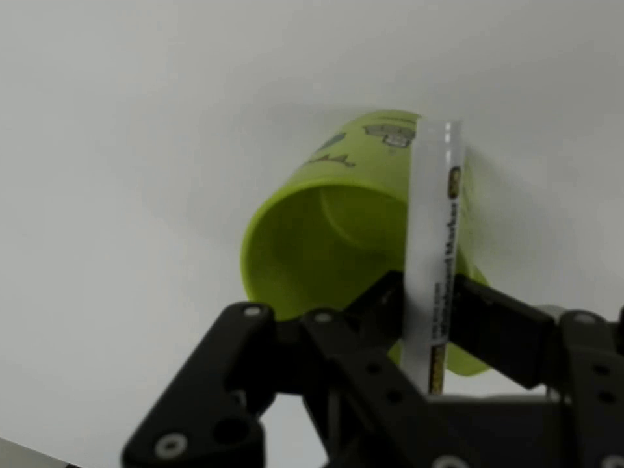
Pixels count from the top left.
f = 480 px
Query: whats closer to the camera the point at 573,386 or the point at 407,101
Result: The point at 573,386 is the nearer one.
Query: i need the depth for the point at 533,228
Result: I'd estimate 23.9 cm.
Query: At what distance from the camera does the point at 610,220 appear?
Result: The depth is 22.5 cm.
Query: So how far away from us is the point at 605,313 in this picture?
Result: I'd estimate 24.8 cm.
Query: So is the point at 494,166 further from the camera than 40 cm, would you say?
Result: No.
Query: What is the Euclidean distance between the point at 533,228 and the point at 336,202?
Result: Estimated: 10.2 cm.
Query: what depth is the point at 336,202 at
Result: The depth is 25.1 cm.
